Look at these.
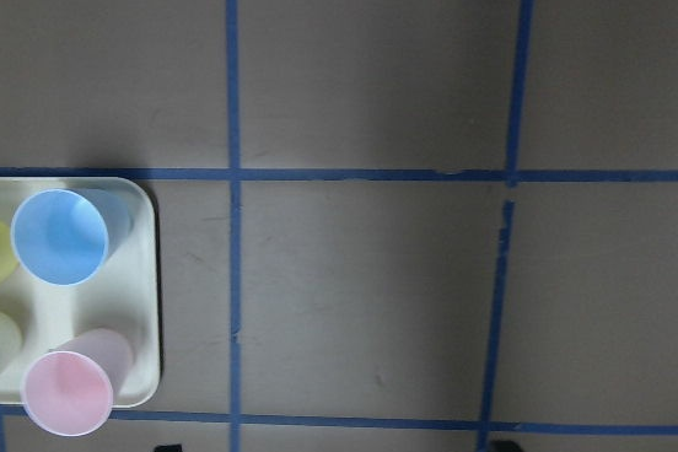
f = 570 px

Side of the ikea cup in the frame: left.
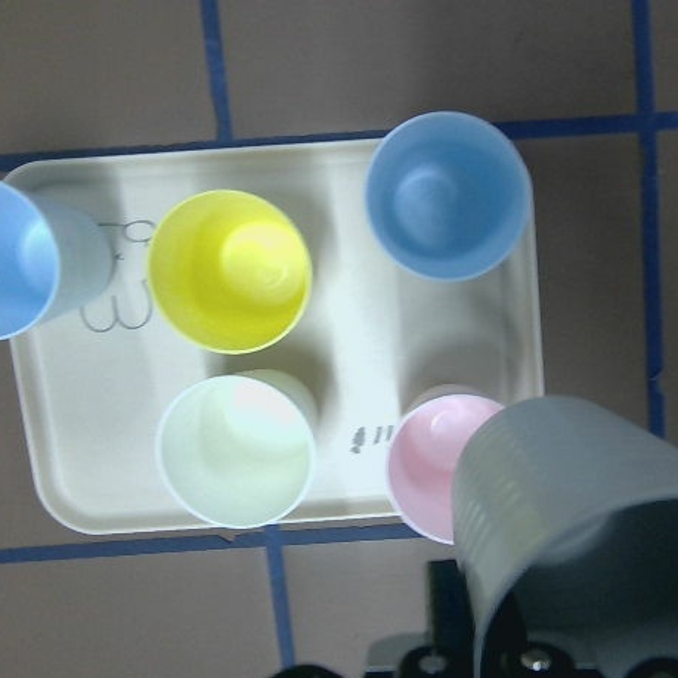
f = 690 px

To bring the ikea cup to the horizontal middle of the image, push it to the left.
